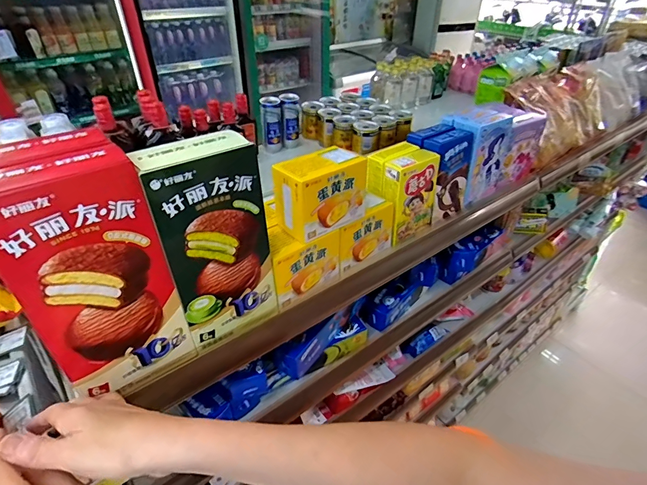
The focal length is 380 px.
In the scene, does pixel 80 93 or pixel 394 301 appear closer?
pixel 394 301

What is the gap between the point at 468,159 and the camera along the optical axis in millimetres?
653

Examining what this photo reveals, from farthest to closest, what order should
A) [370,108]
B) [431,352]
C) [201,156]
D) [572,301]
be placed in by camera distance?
[572,301] > [370,108] > [431,352] > [201,156]

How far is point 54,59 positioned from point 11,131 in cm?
138.3

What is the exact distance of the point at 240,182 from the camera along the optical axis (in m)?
0.382

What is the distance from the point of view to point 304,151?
107.4 centimetres

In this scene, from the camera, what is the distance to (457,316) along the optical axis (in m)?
0.959

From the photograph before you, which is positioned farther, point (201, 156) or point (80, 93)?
point (80, 93)

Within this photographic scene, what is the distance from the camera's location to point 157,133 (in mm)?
738

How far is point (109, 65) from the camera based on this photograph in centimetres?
183.0

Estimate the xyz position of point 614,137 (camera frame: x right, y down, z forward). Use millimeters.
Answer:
(832, -299, 1094)

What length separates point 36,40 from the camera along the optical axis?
5.312ft

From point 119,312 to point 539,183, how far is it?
0.871 metres

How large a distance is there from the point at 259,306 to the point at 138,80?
1.884 metres

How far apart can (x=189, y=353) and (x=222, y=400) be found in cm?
15.8

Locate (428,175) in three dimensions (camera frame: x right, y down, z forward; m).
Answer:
(0.163, -0.104, 0.595)

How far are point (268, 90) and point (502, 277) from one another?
218.7 centimetres

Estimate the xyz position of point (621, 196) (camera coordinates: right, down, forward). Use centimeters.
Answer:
(118.3, -18.3, 152.1)

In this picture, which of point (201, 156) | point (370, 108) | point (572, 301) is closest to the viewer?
point (201, 156)

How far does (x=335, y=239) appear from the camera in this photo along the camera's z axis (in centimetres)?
51.9

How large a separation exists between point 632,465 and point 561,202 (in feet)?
5.309

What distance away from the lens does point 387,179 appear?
57.6 centimetres

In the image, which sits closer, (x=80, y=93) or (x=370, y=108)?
(x=370, y=108)
